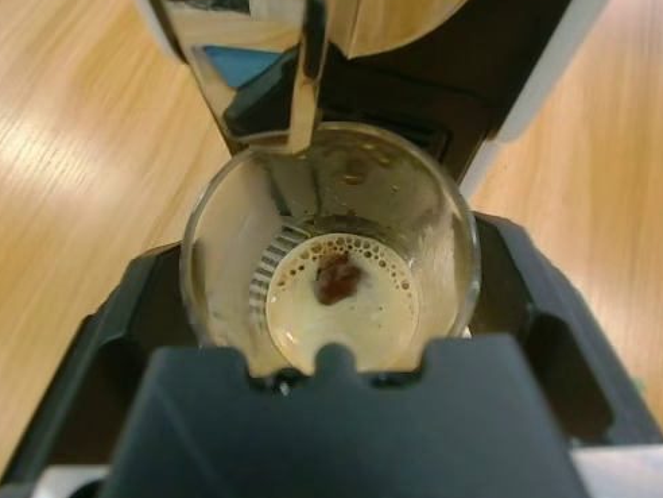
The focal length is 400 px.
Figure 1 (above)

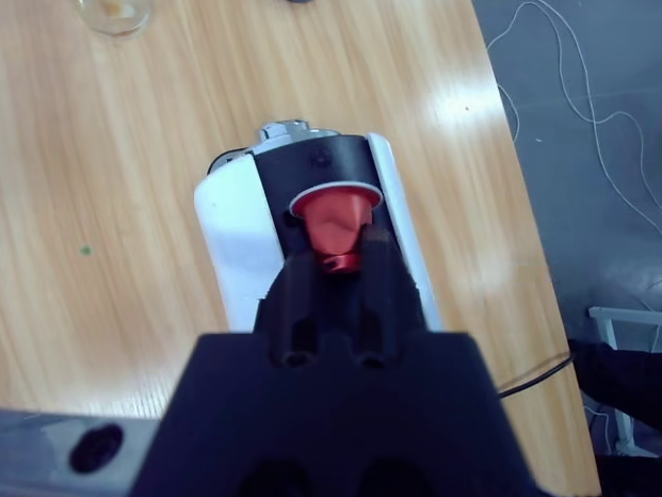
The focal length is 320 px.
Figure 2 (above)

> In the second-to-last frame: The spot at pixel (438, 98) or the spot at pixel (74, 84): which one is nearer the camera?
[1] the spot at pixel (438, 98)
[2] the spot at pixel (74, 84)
[1] the spot at pixel (438, 98)
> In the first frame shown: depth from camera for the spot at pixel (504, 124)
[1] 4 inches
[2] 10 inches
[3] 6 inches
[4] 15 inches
[1] 4 inches
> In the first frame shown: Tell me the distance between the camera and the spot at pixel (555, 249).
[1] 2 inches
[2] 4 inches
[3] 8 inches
[3] 8 inches
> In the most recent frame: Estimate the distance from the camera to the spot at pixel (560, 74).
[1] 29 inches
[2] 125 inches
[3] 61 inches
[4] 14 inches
[3] 61 inches
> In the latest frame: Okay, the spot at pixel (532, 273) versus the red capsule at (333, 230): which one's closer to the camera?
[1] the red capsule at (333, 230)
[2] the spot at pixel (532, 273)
[1] the red capsule at (333, 230)
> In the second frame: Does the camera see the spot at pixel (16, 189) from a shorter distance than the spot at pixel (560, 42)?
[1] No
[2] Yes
[2] Yes
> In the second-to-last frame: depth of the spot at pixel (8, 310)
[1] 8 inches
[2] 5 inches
[1] 8 inches
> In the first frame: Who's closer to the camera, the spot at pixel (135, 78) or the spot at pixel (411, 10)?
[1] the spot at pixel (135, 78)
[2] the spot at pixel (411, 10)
[2] the spot at pixel (411, 10)
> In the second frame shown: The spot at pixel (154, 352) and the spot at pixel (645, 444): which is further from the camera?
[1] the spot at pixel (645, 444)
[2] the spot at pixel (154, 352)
[1] the spot at pixel (645, 444)
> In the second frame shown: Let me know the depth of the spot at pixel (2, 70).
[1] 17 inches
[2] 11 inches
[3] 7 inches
[2] 11 inches
